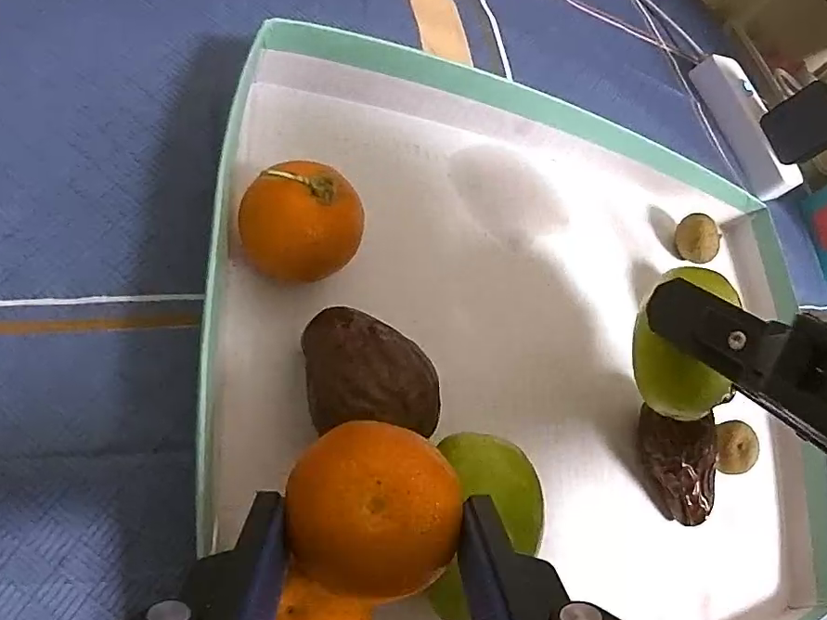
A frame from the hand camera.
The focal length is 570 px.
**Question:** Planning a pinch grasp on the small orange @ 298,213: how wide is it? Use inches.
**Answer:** 1.4 inches

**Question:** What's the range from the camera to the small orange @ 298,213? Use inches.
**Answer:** 5.7 inches

